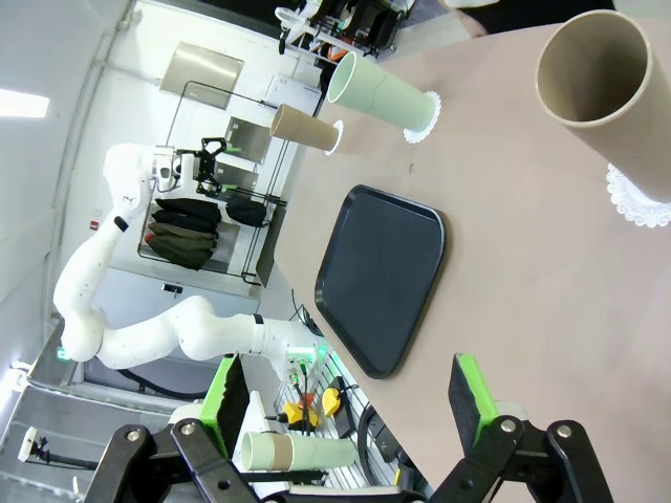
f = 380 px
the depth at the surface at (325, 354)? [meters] It's about 1.026 m away.
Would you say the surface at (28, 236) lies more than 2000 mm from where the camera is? yes
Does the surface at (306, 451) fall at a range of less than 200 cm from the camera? yes
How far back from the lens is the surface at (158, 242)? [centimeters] 389.0 cm, roughly.
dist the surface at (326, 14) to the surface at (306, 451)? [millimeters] My estimate is 3048 mm.
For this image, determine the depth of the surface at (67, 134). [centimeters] I'd say 312.3 cm.
